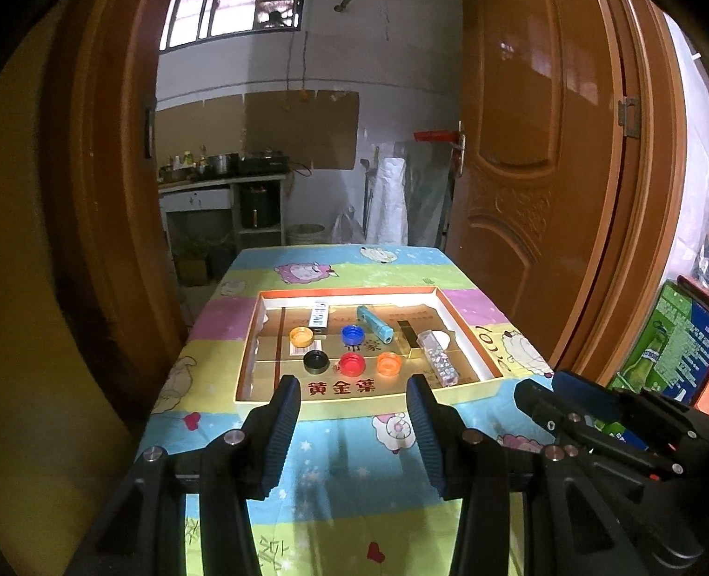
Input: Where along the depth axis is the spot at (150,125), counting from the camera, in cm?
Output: 24.4
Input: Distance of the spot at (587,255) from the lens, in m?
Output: 0.490
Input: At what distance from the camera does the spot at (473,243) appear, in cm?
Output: 107.2
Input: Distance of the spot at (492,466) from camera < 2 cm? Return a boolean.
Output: false
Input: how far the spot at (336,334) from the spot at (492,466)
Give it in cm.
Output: 33.6
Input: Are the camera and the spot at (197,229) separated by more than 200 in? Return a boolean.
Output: false
